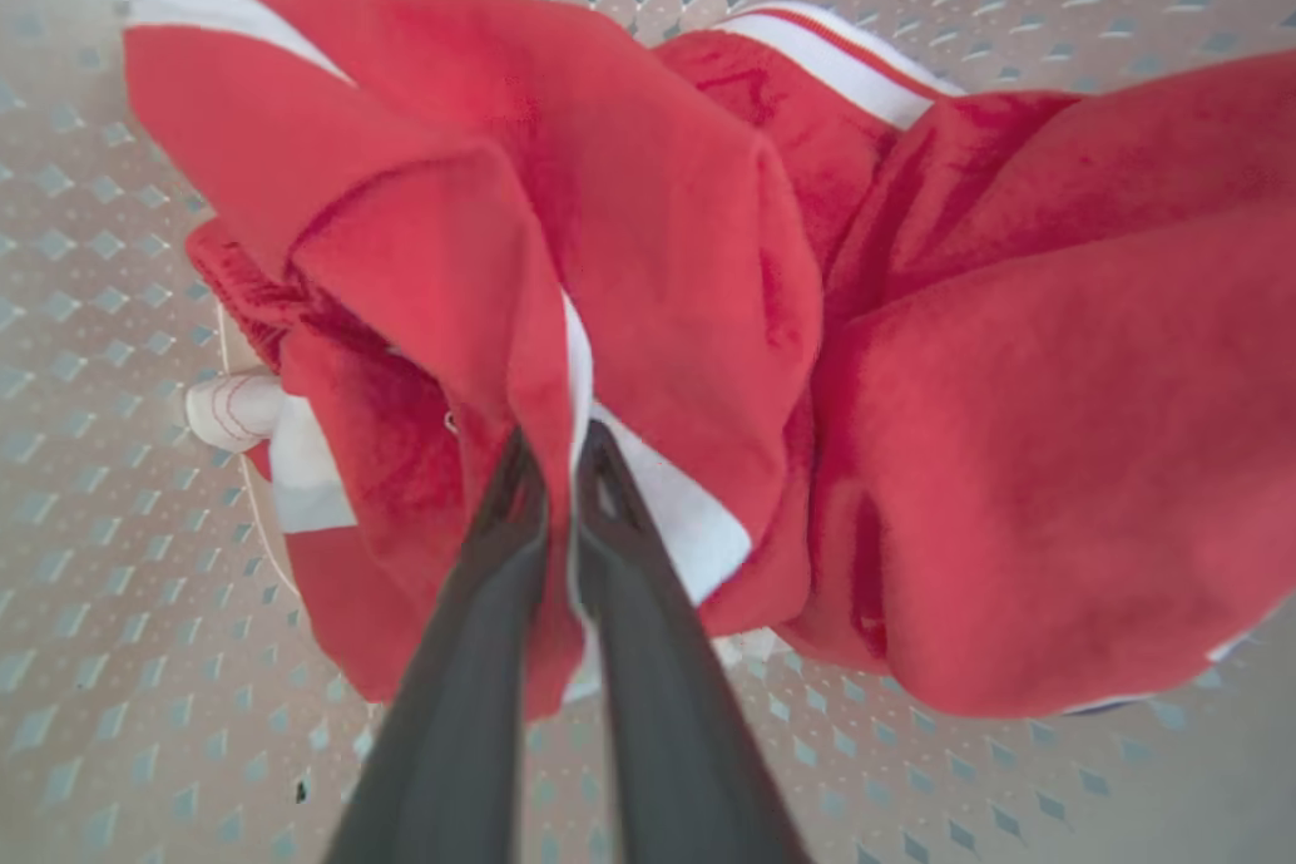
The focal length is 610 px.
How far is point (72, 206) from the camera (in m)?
0.115
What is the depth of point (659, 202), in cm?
9.6
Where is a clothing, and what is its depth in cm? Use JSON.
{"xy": [963, 332], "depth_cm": 10.2}
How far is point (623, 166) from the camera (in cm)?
10.1
